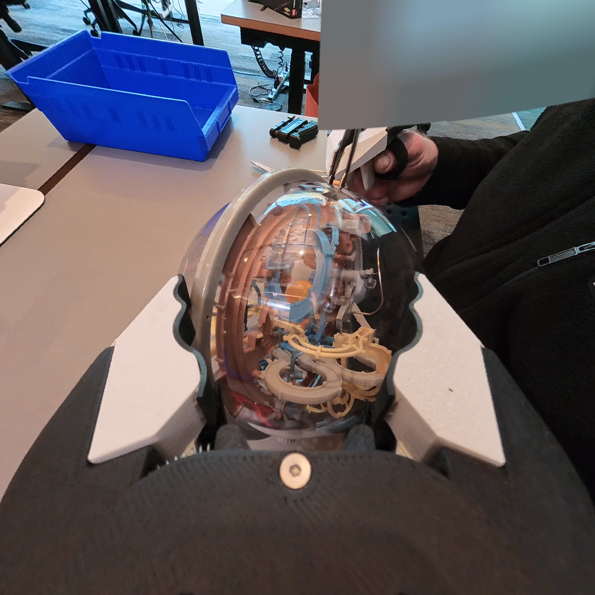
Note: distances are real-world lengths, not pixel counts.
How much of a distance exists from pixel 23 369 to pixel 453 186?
1.899 ft

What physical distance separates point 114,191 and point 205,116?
0.273 m

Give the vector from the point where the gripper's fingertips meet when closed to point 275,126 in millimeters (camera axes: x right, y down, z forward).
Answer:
(-46, -340, 366)

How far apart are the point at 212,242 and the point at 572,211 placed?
0.273 m

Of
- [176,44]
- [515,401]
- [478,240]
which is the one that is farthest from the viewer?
[176,44]

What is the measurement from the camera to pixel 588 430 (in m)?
0.161

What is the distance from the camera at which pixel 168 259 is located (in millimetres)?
353

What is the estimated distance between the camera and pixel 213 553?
0.040 meters

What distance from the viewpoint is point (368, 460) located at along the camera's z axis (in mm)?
51

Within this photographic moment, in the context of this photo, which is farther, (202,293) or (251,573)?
(202,293)

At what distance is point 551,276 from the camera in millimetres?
194

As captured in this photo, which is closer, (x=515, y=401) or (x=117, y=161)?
(x=515, y=401)

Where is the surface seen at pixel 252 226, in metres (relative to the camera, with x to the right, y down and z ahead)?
(-0.025, -0.039, 0.139)

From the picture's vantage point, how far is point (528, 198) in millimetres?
230

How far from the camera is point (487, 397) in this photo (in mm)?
67

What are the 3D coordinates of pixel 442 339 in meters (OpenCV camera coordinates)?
(0.050, 0.015, 0.086)

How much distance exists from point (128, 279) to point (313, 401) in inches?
12.75

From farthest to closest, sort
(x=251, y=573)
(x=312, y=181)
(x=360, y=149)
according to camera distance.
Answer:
(x=360, y=149) → (x=312, y=181) → (x=251, y=573)

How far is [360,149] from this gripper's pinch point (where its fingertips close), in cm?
14.9

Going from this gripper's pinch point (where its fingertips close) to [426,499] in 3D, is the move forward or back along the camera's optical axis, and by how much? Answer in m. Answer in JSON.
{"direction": "back", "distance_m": 0.106}

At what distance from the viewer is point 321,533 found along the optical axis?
4.1cm

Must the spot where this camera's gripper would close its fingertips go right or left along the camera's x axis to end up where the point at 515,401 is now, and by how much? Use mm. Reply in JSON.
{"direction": "right", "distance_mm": 58}

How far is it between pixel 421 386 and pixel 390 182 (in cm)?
29.9

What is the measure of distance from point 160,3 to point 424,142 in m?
4.074

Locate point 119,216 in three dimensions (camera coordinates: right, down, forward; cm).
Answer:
(-27.5, -12.5, 38.6)

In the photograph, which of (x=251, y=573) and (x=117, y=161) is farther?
(x=117, y=161)

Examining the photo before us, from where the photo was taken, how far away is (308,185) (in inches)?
6.28
